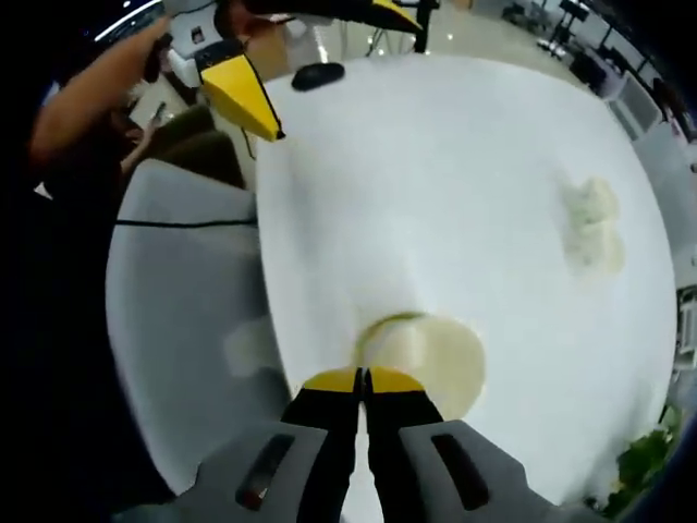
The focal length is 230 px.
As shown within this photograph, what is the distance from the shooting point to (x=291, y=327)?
24.1cm

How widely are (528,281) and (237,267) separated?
35.6 centimetres

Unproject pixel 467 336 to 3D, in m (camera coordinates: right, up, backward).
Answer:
(0.119, -0.079, -0.226)

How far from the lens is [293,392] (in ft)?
0.744

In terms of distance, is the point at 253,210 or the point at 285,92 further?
the point at 285,92

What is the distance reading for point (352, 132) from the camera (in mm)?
287

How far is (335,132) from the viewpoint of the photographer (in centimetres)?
28.9

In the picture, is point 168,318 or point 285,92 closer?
point 168,318

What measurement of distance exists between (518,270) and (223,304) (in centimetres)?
34.8

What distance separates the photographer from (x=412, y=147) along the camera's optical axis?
0.905ft

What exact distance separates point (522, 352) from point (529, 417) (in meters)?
0.107

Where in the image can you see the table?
[436,174]

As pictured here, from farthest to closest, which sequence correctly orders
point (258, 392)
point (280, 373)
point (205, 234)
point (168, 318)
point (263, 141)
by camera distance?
point (263, 141) > point (280, 373) > point (258, 392) > point (205, 234) > point (168, 318)

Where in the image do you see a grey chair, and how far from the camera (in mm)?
(180, 294), 176 mm

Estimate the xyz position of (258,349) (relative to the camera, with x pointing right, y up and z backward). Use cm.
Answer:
(-12.2, -10.2, -24.8)

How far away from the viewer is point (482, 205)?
0.833ft

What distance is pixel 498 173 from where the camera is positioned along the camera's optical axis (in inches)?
10.30

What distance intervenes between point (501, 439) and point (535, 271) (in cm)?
22.8

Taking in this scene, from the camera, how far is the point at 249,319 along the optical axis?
24.7cm
